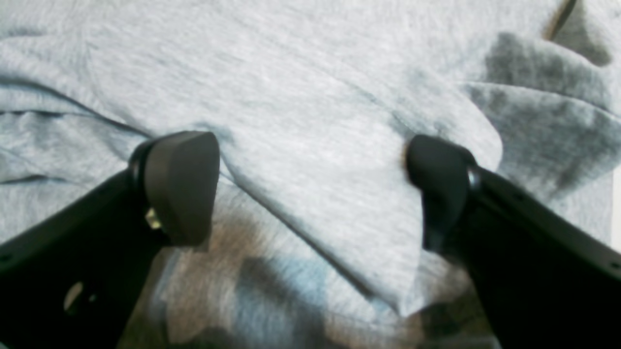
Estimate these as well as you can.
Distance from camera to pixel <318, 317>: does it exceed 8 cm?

Yes

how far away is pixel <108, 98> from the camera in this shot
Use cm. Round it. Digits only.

12

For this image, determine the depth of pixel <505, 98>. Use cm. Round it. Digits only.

12

